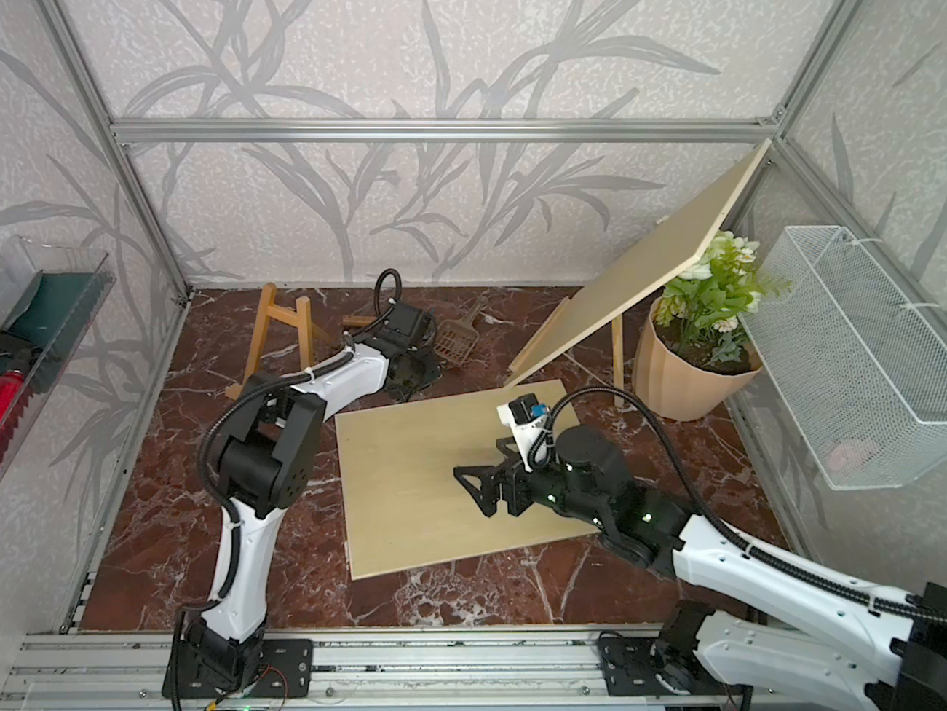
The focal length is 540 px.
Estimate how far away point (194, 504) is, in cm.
91.3
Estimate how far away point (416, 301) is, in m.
1.21
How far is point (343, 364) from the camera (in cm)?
66.6
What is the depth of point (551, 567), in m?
0.84
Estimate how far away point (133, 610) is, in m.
0.81
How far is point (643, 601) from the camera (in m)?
0.81
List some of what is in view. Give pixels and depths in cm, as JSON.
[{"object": "green white-flowered plant", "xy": [712, 301], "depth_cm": 84.0}, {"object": "beige ribbed flower pot", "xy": [665, 385], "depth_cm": 93.2}]
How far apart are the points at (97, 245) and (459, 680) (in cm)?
92.3
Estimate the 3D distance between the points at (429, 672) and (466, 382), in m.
0.50
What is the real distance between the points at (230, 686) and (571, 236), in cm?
101.0
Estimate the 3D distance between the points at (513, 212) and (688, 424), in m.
0.54
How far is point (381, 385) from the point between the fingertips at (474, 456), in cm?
17.0
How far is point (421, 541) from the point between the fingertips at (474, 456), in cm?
19.3
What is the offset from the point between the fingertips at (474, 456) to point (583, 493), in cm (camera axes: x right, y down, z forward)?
10.6, 0.5, -16.2
